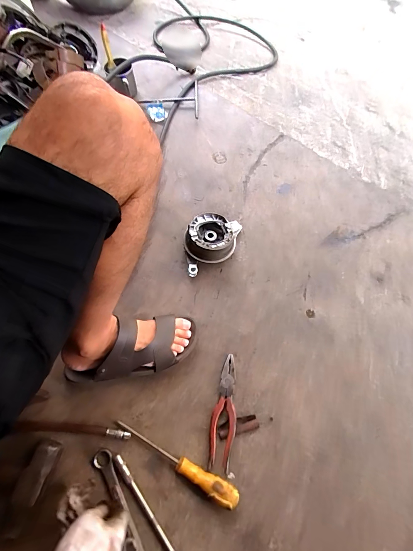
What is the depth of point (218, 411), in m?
0.524
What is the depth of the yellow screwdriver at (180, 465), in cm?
49.9
